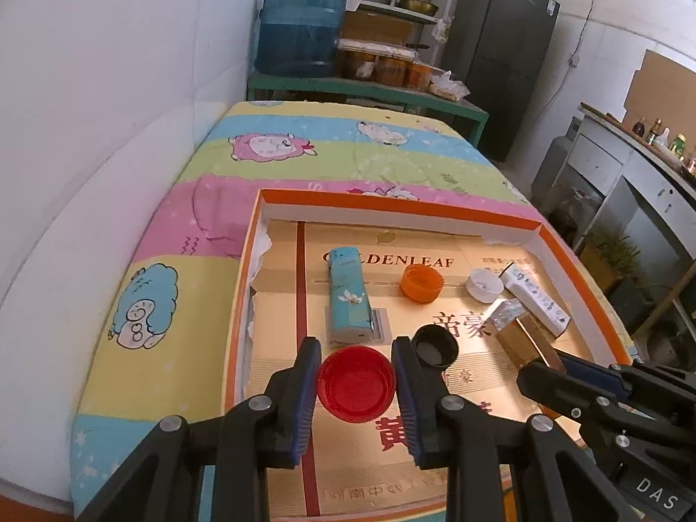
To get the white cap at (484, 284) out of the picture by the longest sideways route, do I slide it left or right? left
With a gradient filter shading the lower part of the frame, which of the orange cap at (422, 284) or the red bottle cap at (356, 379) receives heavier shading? the red bottle cap
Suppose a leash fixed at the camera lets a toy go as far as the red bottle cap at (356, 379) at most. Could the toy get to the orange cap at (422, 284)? no
